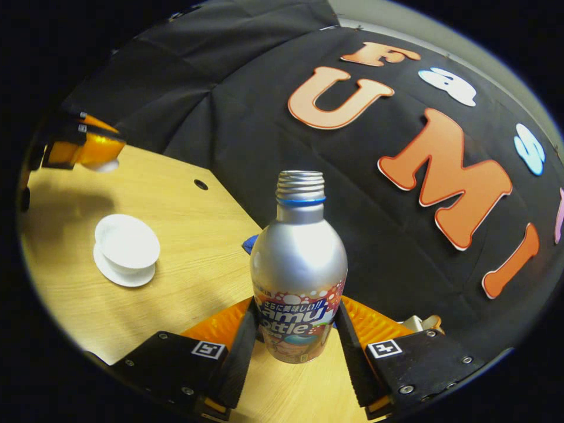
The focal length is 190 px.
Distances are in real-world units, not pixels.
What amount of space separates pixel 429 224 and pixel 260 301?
489 millimetres

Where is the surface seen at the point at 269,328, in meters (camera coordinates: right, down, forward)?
(-0.010, 0.092, 0.108)

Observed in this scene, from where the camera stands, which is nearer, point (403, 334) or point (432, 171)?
point (403, 334)

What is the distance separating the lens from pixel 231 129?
1.886ft

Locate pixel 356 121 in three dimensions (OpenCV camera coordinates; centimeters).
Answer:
(21.1, -29.9, 45.7)

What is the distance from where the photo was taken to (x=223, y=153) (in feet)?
2.015

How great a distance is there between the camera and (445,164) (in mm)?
350

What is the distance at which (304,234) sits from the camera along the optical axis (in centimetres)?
9.7

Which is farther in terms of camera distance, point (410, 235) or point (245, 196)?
point (245, 196)

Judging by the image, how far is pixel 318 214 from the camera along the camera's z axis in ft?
0.327

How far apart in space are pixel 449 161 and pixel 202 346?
0.612 meters

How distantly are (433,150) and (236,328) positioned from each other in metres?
0.584

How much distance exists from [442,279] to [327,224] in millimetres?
529

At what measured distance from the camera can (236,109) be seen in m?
0.546

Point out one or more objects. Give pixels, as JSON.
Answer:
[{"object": "silver water bottle", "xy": [299, 264]}, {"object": "teacup", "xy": [127, 242]}]

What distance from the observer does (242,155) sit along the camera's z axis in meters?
0.598

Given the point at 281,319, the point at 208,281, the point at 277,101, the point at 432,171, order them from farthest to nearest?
the point at 277,101
the point at 432,171
the point at 208,281
the point at 281,319

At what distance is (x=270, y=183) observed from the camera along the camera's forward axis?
0.594m
